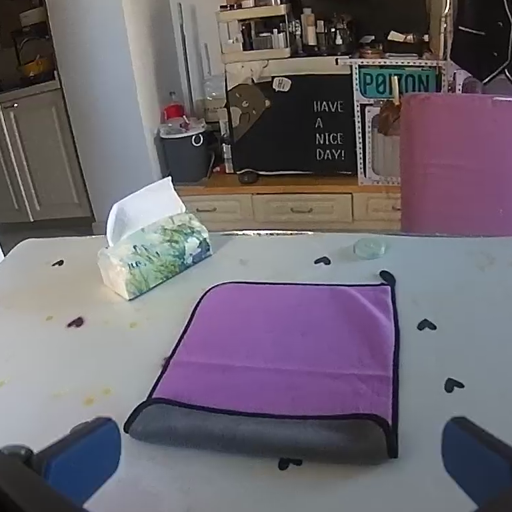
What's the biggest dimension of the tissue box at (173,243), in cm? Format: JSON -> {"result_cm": 18.7}
